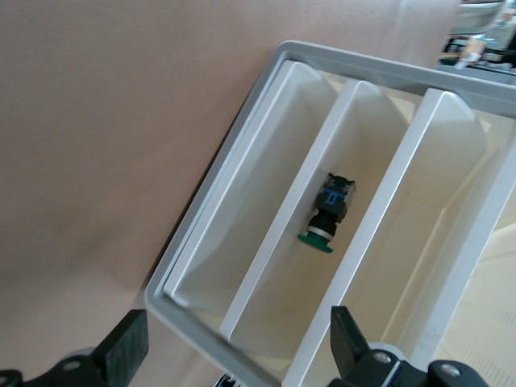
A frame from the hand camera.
Along the tool axis, the green-capped button at (326, 216) sits beyond the tool tip by 16.3 centimetres.
The arm's lateral step to align the jaws with the green-capped button at (326, 216) is 7.9 centimetres to the right.
From the hand camera's perspective, the green-capped button at (326, 216) is offset from the gripper centerline by 2.8 centimetres up.
